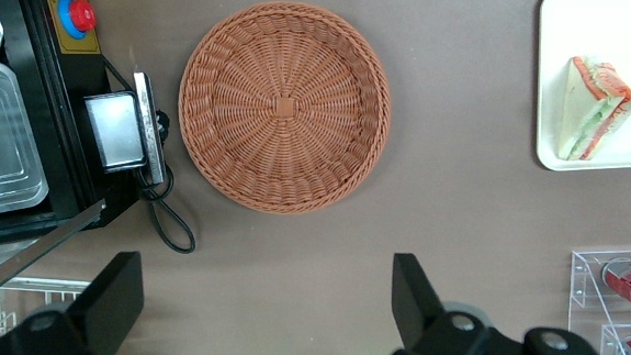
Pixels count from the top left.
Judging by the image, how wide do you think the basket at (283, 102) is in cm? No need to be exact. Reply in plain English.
Close to 29 centimeters.
